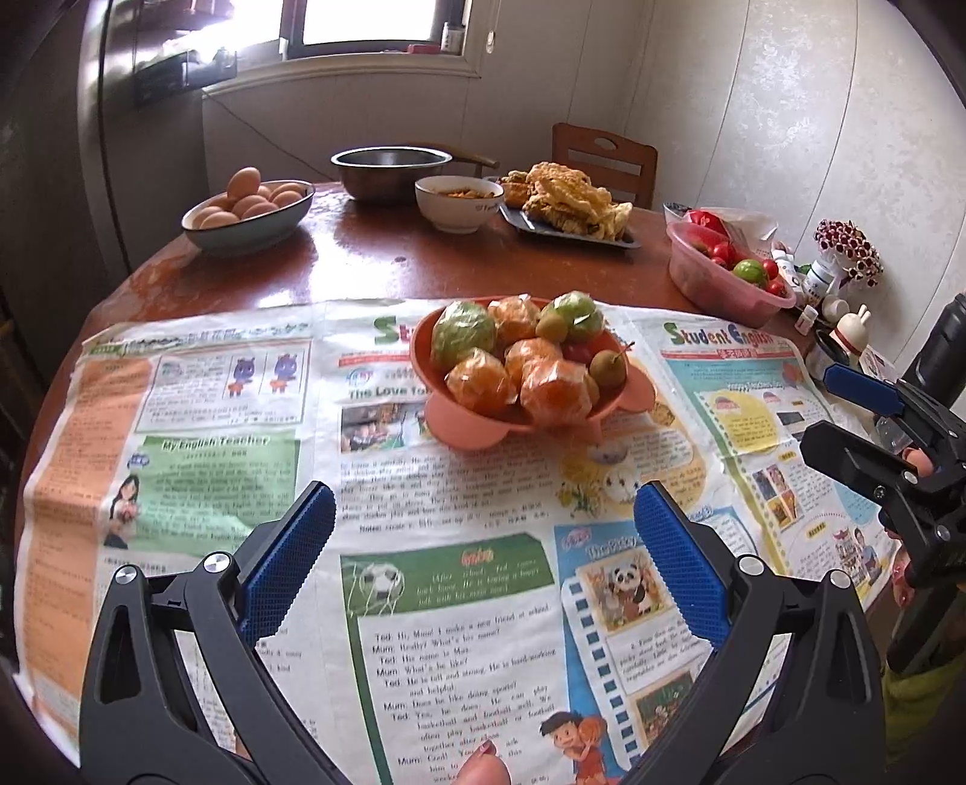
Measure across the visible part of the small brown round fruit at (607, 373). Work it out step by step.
Physical size ~ 2.6 cm
Edge pixels: (607, 349), (607, 388)
Apparent size = 388 - 349 = 39 px
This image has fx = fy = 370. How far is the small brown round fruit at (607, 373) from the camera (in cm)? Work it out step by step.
Distance = focal length * physical size / apparent size = 370 * 2.6 / 39 = 24.7 cm
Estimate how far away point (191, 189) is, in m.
0.707
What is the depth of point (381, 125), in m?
0.950
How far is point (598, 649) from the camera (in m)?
0.143
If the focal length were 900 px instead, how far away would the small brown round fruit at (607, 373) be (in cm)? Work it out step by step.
Distance = focal length * physical size / apparent size = 900 * 2.6 / 39 = 60.0 cm
